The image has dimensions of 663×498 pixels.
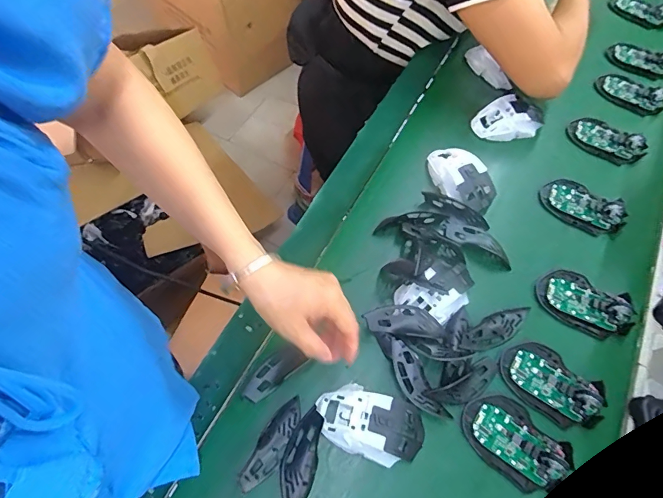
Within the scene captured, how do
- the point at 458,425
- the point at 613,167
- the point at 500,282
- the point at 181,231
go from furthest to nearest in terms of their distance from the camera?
the point at 181,231 > the point at 613,167 > the point at 500,282 > the point at 458,425

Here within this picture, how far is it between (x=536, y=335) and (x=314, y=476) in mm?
307

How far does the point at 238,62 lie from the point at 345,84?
2.822 feet

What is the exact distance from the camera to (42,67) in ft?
0.600

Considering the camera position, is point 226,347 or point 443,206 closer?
point 226,347

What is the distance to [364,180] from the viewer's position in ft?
2.066

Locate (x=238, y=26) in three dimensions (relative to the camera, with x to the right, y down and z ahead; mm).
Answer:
(-334, -795, 1512)

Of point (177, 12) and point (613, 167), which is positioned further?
point (177, 12)

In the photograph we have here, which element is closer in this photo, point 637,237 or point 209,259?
point 637,237

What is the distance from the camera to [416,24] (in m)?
0.704

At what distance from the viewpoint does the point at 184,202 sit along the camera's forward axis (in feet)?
1.202

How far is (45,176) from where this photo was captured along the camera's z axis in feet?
0.619

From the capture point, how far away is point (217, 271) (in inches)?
36.27

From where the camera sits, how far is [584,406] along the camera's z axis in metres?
0.467

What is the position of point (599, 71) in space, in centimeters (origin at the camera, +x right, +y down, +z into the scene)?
(47.1, -31.1, 74.3)

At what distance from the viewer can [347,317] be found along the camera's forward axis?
0.383 meters

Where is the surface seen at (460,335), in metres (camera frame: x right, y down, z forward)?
(0.154, 0.103, 0.504)

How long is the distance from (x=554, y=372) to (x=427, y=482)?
7.57 inches

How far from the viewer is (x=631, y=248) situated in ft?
1.919

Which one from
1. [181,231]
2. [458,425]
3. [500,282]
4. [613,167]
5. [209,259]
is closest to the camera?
[458,425]

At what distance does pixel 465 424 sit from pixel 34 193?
17.75 inches

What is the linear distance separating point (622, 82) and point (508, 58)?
260mm

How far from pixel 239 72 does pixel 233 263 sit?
138.0 centimetres
